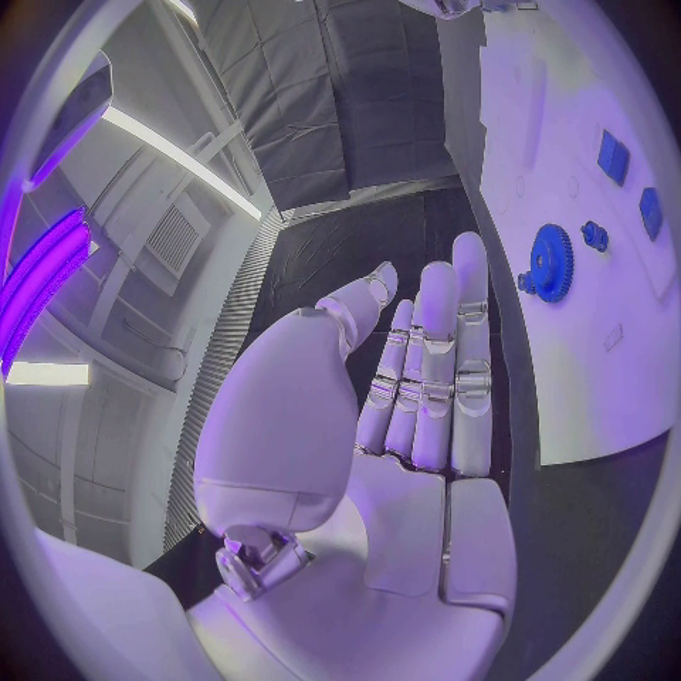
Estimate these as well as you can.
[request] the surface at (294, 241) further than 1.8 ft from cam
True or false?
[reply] True
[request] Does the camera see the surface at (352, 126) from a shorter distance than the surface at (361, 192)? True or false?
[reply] True
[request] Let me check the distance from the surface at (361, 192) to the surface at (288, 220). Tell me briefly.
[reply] 2.1 ft
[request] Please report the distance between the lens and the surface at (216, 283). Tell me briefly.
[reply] The surface at (216, 283) sits about 5.0 ft away.
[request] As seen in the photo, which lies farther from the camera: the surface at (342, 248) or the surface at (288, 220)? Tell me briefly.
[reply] The surface at (288, 220) is further.
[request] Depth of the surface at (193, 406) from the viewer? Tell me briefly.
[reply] 3.5 ft from the camera.
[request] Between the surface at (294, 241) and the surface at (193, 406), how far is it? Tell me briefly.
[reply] Looks like 3.9 ft.
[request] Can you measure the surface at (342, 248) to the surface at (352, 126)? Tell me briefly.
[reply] They're about 1.9 ft apart.
